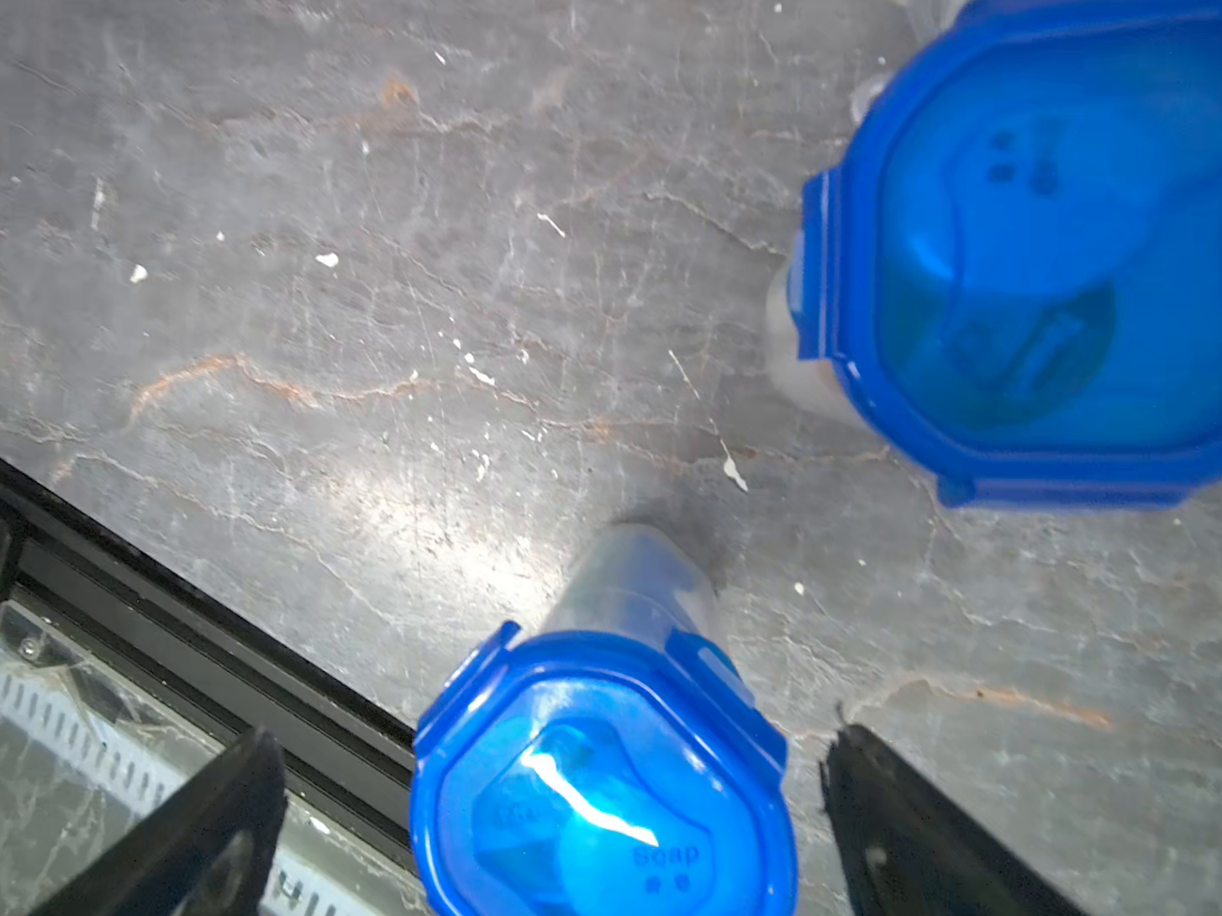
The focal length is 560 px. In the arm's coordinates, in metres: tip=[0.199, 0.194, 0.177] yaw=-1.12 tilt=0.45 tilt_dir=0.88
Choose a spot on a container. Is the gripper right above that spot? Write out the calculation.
Container: at (598, 807)
Spot straight below the gripper: (582, 688)
Offset right in the picture ≈ 0.004 m
Offset up in the picture ≈ -0.024 m
Picture right, in the arm's axes = (cos(yaw), sin(yaw)) = (cos(-1.12), sin(-1.12)) = (0.436, -0.900)
Picture up, in the arm's axes = (-sin(yaw), cos(yaw)) = (0.900, 0.436)
Move = offset right × picture right + offset up × picture up = 0.004 × (0.436, -0.900) + (-0.024) × (0.900, 0.436) = (-0.020, -0.014) m
New position = tip + move = (0.199, 0.194) + (-0.020, -0.014) = (0.179, 0.180) m
Length of the move = √((-0.020)² + (-0.014)²) = 0.024 m
Lined up (within 0.02 m)? 0.024 ≥ 0.02, so no
